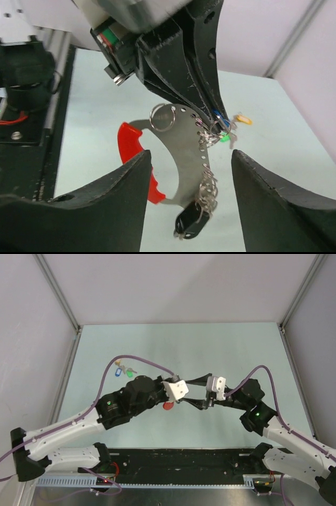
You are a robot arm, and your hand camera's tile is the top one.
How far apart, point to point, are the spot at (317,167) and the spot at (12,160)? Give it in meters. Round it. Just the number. 0.69
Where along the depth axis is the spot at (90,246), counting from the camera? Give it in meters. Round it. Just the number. 0.07
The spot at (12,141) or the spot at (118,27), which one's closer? spot at (118,27)
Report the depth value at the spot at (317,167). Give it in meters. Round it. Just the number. 0.59
